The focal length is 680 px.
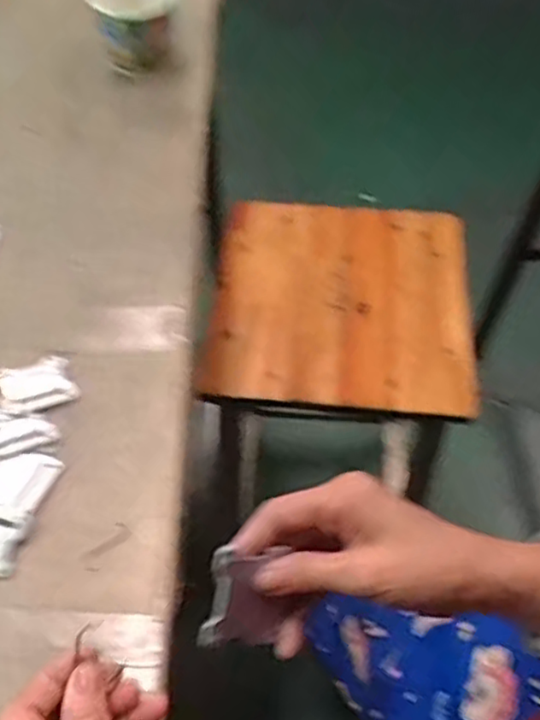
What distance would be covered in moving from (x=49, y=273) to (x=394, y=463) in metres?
0.80

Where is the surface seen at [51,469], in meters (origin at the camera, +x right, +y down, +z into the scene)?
(-0.158, 0.079, 0.492)

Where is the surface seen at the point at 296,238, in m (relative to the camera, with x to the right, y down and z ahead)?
(0.032, -0.147, 0.832)

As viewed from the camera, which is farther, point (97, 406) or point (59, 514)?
point (97, 406)

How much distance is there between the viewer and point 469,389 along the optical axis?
73.3 centimetres

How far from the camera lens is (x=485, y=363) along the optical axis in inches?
54.86

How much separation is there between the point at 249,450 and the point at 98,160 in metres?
0.67

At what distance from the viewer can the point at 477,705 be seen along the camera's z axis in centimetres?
46.8

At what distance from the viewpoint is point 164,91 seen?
0.73 meters

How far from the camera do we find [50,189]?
64.6 centimetres

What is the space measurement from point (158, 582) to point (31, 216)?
369 mm

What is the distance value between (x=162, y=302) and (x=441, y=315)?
0.34 m

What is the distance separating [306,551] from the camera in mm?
346

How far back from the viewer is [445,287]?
30.76 inches

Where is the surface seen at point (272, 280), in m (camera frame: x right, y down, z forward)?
(0.003, -0.092, 0.796)

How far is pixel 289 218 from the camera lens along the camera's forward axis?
2.807 ft

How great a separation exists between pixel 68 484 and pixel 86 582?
2.99 inches

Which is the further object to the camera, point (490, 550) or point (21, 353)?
point (21, 353)

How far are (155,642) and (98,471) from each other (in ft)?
0.43

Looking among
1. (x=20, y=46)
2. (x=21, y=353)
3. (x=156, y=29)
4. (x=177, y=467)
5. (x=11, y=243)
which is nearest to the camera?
(x=177, y=467)

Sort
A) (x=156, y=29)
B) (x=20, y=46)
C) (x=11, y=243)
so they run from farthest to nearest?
(x=20, y=46), (x=156, y=29), (x=11, y=243)

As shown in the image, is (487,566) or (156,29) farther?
(156,29)

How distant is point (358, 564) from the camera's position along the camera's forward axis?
1.078ft
